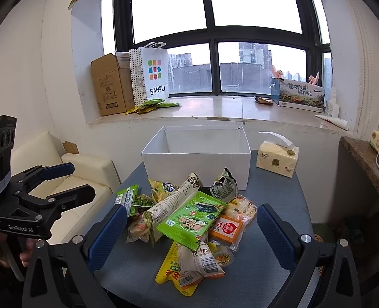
> Is the camera closer to the white box near [197, 163] than to the spot at [233, 55]? (Y/N)
Y.
> Along the viewing direction, how far away is the bench near [264, 272] (millimetres)? Spell it out.
Two hundred seven millimetres.
> I want to know how far the tissue pack near [277, 160] is from the camera. I need it in millimetres. Spell it out.
Four hundred thirty-four millimetres.
> How far from the camera would you say the spot at [258, 85] is (millimetres)? Spell it out.
Nine hundred seventy millimetres.
> Relative to the camera, is the green packet near [191, 220] nearer than the spot at [260, 191]? (Y/N)
Y.
> Tell me the distance from the viewpoint to the spot at [135, 280]. I need it in millimetres. Spell it out.
Two hundred sixteen millimetres.
> Estimate the distance from the camera to the spot at [271, 50]. I need it in millimetres. Spell it out.
Seven hundred ninety-six millimetres.
